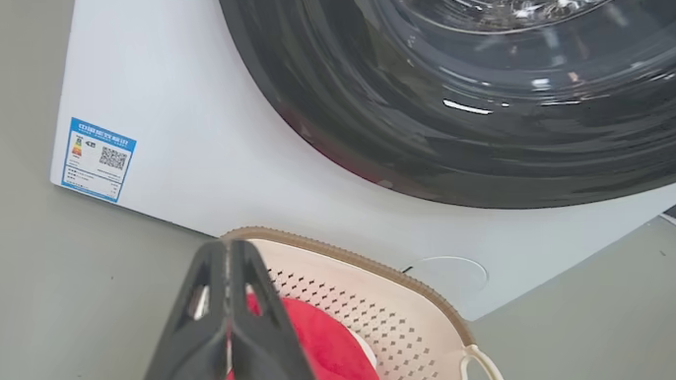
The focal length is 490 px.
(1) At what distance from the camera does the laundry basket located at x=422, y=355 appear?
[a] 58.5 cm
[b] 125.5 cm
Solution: a
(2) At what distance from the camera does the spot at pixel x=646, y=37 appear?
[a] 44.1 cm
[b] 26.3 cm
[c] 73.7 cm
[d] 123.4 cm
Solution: a
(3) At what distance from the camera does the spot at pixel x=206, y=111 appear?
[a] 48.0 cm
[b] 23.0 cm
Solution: a
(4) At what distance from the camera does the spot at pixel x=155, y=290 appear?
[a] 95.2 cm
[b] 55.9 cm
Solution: b
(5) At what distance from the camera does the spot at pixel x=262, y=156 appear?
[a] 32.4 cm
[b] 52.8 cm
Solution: b
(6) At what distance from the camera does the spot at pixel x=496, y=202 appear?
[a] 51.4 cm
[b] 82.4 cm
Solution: a
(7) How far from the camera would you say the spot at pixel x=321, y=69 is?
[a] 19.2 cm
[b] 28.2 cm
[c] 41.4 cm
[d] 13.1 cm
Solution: c
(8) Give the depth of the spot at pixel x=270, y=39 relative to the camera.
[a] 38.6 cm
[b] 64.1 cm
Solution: a
